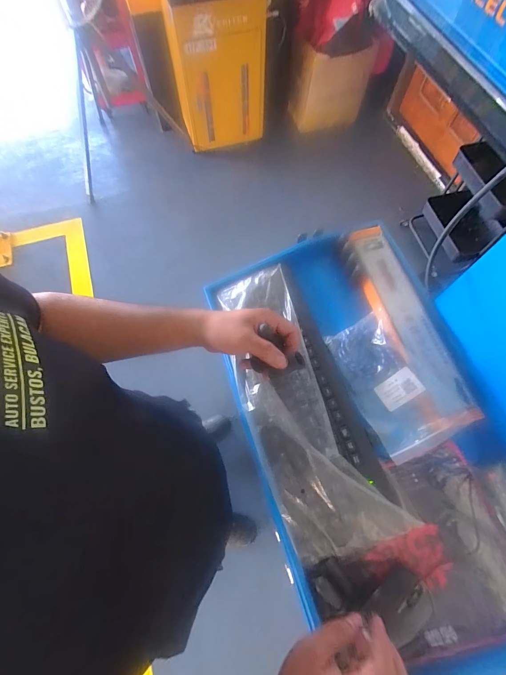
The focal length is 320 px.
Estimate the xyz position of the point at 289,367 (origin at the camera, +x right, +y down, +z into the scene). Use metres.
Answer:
(0.043, 0.035, 0.377)

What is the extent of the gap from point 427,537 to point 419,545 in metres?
0.014

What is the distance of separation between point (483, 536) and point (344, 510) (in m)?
0.179

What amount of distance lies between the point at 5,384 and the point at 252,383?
1.102ft

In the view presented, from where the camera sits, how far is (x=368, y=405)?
47.9 cm

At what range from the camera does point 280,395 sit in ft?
1.611

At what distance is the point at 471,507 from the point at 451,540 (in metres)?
0.053

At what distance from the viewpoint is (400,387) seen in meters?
0.458

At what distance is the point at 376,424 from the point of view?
1.512ft

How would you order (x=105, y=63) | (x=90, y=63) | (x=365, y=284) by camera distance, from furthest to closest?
1. (x=105, y=63)
2. (x=90, y=63)
3. (x=365, y=284)

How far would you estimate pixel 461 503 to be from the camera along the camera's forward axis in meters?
0.426

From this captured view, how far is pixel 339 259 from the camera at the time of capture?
55.0cm

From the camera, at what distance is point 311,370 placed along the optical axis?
490 millimetres

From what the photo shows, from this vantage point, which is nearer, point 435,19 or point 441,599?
point 435,19

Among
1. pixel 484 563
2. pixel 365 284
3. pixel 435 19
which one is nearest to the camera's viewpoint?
pixel 435 19

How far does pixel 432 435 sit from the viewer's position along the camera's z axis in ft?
1.399

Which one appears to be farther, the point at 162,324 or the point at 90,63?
the point at 90,63

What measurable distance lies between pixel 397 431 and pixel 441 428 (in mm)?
55

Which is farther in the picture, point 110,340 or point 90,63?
point 90,63

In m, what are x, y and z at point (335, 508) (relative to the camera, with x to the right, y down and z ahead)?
(0.109, 0.227, 0.419)

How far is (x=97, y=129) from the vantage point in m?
2.154

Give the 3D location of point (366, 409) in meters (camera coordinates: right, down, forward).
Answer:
(0.172, 0.109, 0.476)

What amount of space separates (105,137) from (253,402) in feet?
8.000
